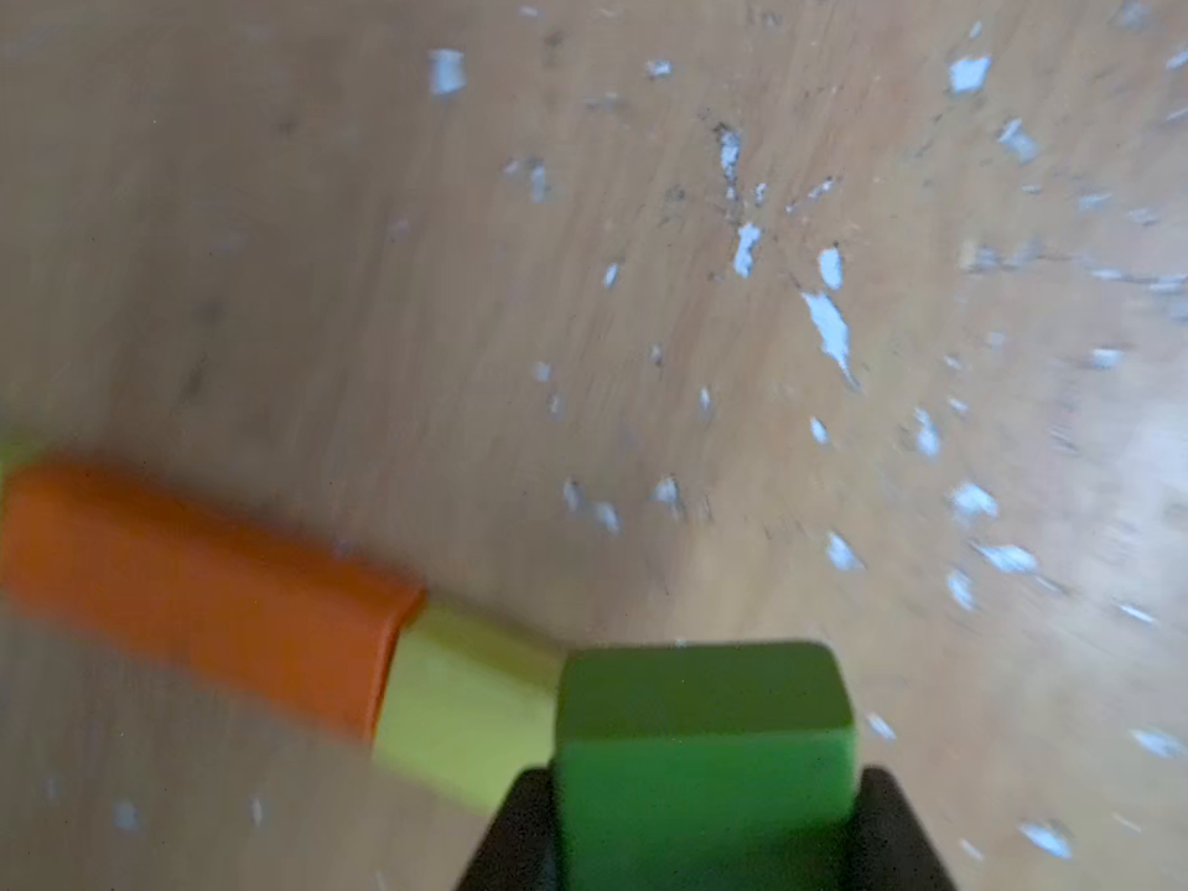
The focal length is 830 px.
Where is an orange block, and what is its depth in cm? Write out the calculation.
Pixel: (223, 597)
Edges: (1, 517), (390, 662)
Size in the image = sqrt((390 - 1)^2 + (662 - 517)^2) = 415 px
Actual size: about 8.4 cm
Depth = focal length * actual size / size in the image = 830 * 8.4 / 415 = 16.8 cm
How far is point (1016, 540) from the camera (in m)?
0.149
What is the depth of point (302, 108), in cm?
15.0
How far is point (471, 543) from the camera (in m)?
0.165
